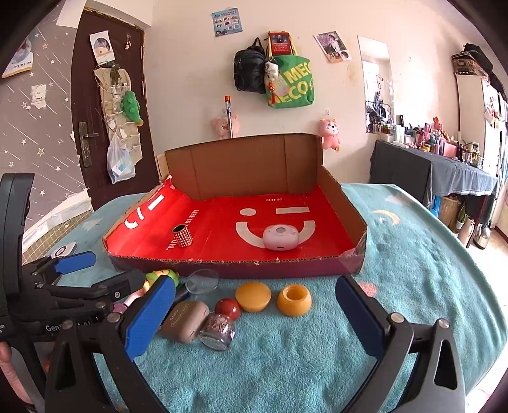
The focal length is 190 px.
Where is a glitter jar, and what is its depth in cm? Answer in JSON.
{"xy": [217, 329], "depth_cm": 15.1}
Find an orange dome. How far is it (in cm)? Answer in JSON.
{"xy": [253, 297], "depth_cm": 19.0}
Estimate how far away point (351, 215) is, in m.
0.226
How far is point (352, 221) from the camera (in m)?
0.223
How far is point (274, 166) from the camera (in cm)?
41.4
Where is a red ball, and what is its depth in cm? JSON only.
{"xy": [228, 308], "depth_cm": 17.5}
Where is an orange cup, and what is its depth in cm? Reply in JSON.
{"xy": [294, 299], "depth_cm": 18.7}
